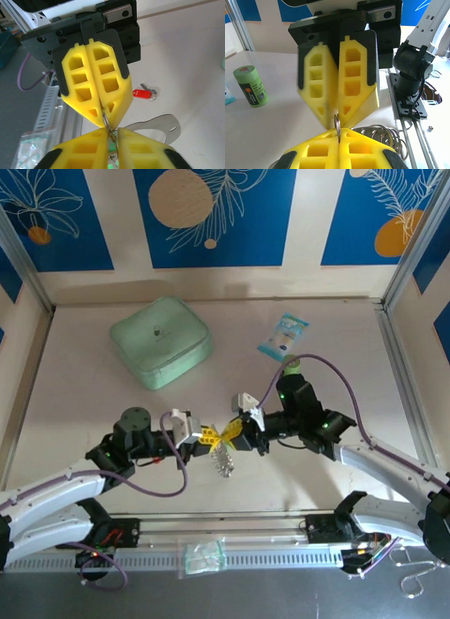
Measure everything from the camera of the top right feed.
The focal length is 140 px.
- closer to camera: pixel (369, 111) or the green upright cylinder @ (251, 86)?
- Pixel (369, 111).
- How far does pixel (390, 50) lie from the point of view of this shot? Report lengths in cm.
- 13.2 centimetres.
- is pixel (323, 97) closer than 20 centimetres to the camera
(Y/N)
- Y.
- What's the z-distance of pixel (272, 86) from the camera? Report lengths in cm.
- 45.7 centimetres.
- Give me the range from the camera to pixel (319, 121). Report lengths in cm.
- 34.2 centimetres.
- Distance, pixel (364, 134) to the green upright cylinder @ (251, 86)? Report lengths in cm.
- 29.6 centimetres.
